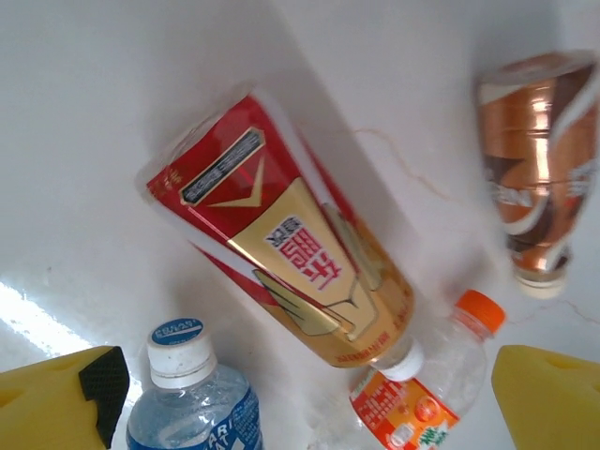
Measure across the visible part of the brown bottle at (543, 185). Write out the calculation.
Real size ≈ 16.3 cm
Edge pixels: (537, 56), (549, 296)
Size in pixels = √((549 − 537)² + (296 − 56)²) = 240 px
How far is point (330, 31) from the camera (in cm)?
19.9
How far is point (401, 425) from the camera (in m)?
0.212
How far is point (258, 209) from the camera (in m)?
0.142
